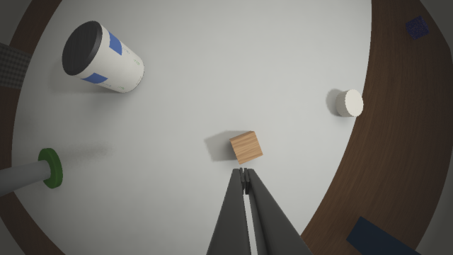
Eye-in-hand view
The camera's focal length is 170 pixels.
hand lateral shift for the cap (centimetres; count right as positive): +18
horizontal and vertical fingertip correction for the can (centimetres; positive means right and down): -14, -9
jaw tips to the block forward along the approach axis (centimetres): 11
